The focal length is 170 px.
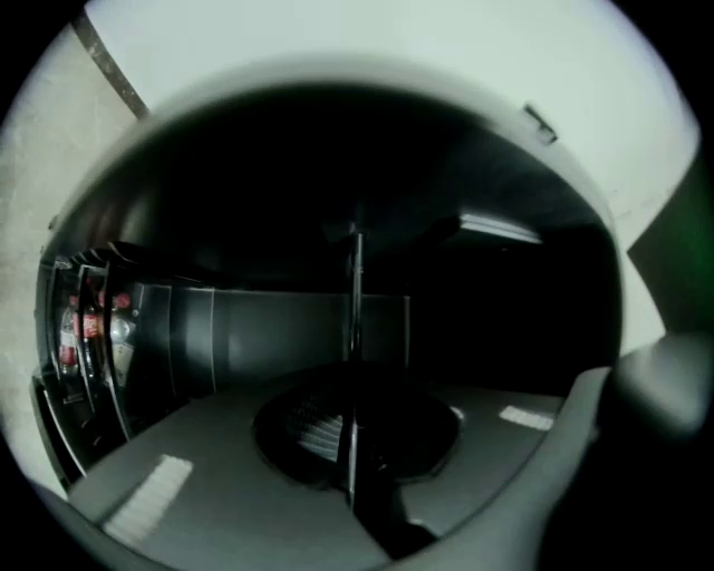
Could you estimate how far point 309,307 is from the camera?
31.5cm

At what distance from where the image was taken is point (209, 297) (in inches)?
12.05

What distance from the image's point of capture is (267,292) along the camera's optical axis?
0.313 metres

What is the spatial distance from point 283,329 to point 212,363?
0.205 metres

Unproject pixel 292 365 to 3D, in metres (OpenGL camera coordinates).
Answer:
(-0.123, -0.162, -0.302)

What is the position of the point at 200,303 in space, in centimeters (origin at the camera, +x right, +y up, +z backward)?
(-35.4, -4.6, -30.3)

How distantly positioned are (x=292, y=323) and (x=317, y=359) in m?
0.084

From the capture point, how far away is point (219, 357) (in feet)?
0.969

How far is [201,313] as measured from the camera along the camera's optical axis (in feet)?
0.989

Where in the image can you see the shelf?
(92, 332)

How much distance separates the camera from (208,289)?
0.989 ft

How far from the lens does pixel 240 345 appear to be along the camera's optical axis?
11.90 inches

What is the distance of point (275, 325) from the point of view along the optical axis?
0.309 meters

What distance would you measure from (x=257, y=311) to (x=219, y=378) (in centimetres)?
19.4
